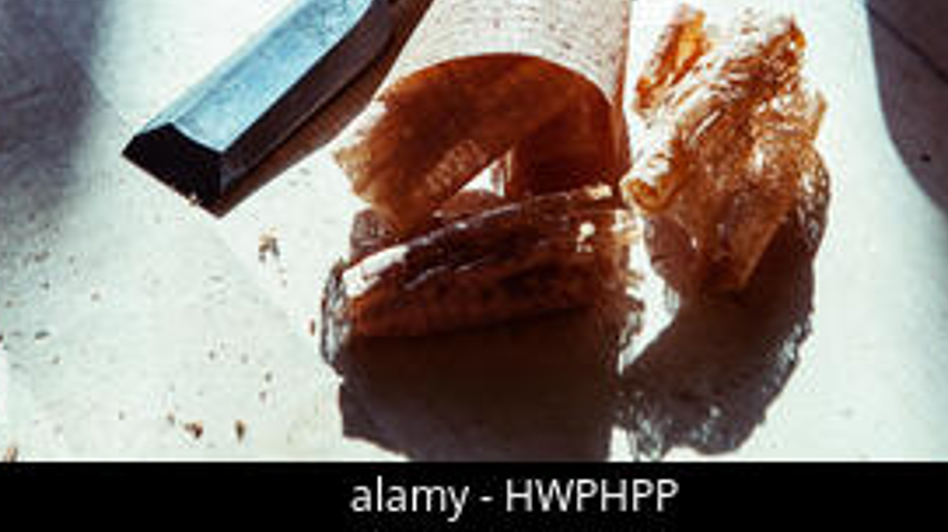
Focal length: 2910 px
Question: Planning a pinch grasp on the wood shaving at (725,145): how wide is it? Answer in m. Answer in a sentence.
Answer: The wood shaving at (725,145) measures 0.032 m across.

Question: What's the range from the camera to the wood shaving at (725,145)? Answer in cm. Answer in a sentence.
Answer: The range from the camera to the wood shaving at (725,145) is 51.1 cm.

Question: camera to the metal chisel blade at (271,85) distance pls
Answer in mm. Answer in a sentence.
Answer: From the viewpoint of this photo, the metal chisel blade at (271,85) is 526 mm away.

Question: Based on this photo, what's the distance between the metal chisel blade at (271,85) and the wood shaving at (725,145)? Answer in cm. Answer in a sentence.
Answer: Taking depth into account, the metal chisel blade at (271,85) and the wood shaving at (725,145) are 8.3 cm apart.

